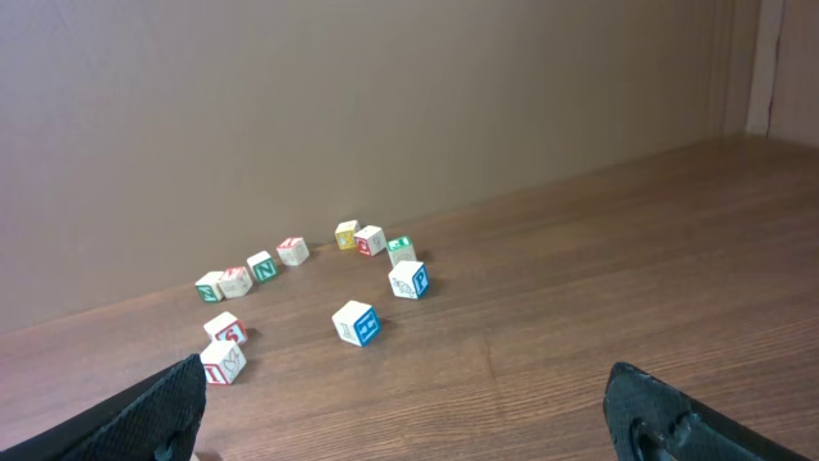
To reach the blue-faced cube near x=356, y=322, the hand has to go left.
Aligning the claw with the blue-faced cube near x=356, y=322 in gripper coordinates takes 48 mm left and 170 mm down.
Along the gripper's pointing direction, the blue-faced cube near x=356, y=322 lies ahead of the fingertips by 248 mm.
